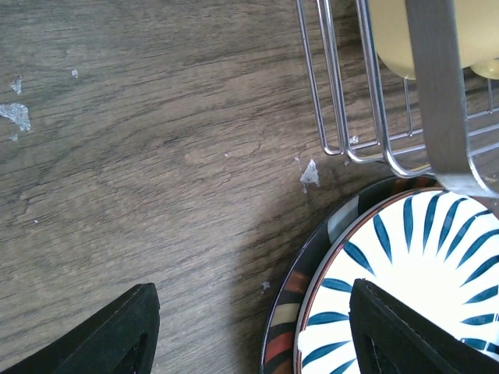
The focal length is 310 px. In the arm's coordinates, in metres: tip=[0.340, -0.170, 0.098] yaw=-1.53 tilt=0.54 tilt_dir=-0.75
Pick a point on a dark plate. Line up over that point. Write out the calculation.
Dark plate: at (276, 358)
Where the gripper would land: (194, 241)
Error right in the image ≈ 0.041 m
Error up in the image ≈ -0.070 m
Image right, in the arm's axes = (cos(yaw), sin(yaw)) = (cos(-1.53), sin(-1.53)) = (0.041, -0.999)
Image up, in the arm's axes = (-sin(yaw), cos(yaw)) = (0.999, 0.041)
Move = error right · image right + error up · image up = 0.041 · (0.041, -0.999) + (-0.070) · (0.999, 0.041) = (-0.068, -0.044) m
Target = tip + move = (0.340, -0.170) + (-0.068, -0.044) = (0.272, -0.214) m
Length of the move = √((-0.068)² + (-0.044)²) = 0.081 m
Lined up to begin with (within 0.02 m)? 0.081 ≥ 0.02, so no
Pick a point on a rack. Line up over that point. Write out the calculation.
Rack: at (451, 140)
Where the gripper would land: (194, 241)
Error right in the image ≈ 0.055 m
Error up in the image ≈ 0.049 m
Image right, in the arm's axes = (cos(yaw), sin(yaw)) = (cos(-1.53), sin(-1.53)) = (0.041, -0.999)
Image up, in the arm's axes = (-sin(yaw), cos(yaw)) = (0.999, 0.041)
Move = error right · image right + error up · image up = 0.055 · (0.041, -0.999) + 0.049 · (0.999, 0.041) = (0.051, -0.053) m
Target = tip + move = (0.340, -0.170) + (0.051, -0.053) = (0.391, -0.223) m
Length of the move = √(0.051² + (-0.053)²) = 0.074 m
Lined up to begin with (within 0.02 m)? 0.074 ≥ 0.02, so no
